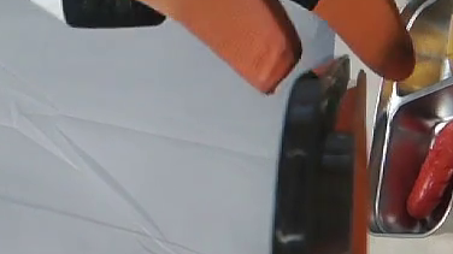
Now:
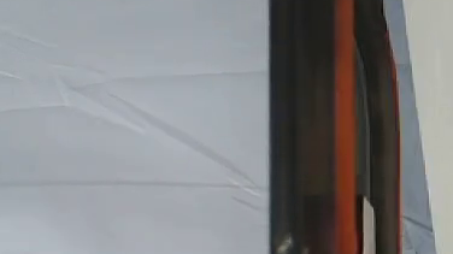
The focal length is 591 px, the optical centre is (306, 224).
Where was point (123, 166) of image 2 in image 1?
[49, 192]
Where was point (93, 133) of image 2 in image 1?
[30, 156]
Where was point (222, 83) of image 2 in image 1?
[159, 145]
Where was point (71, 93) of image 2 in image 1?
[21, 118]
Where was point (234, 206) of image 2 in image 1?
[140, 252]
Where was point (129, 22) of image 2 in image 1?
[91, 73]
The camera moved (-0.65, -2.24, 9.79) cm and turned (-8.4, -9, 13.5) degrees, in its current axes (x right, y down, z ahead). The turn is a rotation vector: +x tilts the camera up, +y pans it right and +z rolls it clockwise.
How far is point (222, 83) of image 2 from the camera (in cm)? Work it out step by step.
Same point in image 1: (159, 145)
Lens distortion: small
Without the rotation = (159, 145) rotated by (8.4, 9, -13.5) degrees = (227, 85)
Parallax in x = 227 - 222 = 5 px, too small to triangulate
Depth by eye ≈ 69.9 cm
